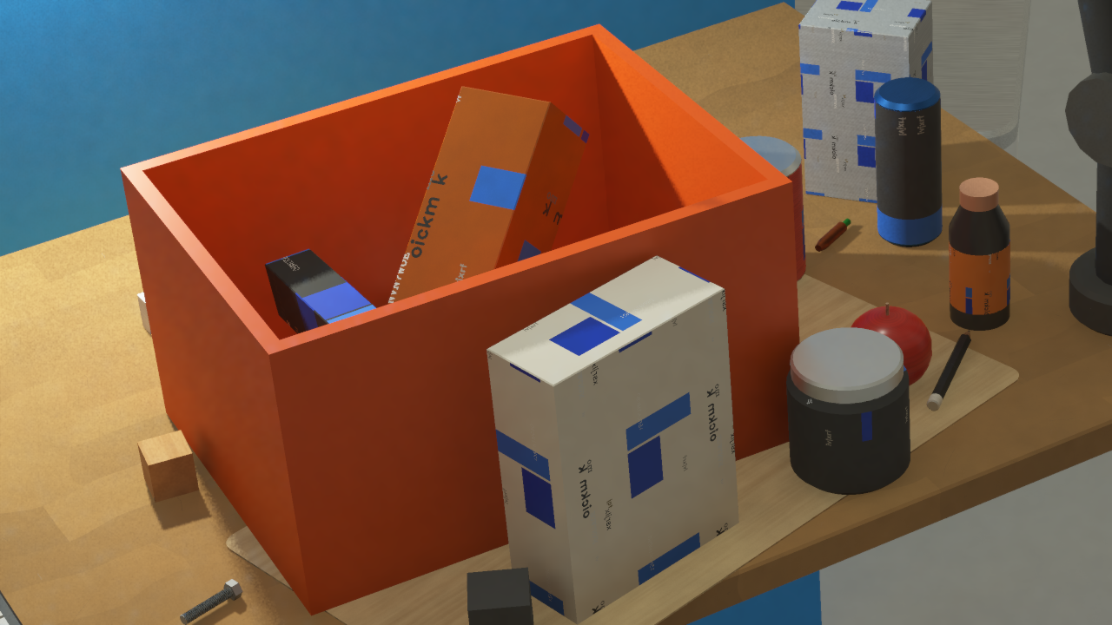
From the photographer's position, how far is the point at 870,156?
7.987ft

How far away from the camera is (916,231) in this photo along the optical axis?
238.1 centimetres

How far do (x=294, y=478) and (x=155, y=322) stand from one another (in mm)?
283

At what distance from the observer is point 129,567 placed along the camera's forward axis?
6.928ft

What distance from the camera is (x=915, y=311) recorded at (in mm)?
2312

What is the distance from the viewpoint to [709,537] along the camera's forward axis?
2.075 m

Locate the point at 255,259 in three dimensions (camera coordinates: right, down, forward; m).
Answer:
(-0.230, -0.040, 2.234)

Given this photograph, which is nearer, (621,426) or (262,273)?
(621,426)

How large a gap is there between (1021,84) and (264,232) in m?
1.403

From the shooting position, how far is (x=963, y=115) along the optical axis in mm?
3322

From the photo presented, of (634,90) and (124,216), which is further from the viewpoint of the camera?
(124,216)

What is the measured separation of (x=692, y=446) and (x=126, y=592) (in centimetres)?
42.1

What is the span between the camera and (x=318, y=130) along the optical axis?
2206mm

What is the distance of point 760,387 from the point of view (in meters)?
2.136

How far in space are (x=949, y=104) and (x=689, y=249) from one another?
136.3 centimetres

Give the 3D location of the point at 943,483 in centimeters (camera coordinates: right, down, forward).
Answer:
(28.1, 12.4, 211.6)

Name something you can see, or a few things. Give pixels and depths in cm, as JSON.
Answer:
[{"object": "plug", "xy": [832, 235], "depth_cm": 240.4}, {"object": "jar", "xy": [848, 411], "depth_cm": 206.6}]
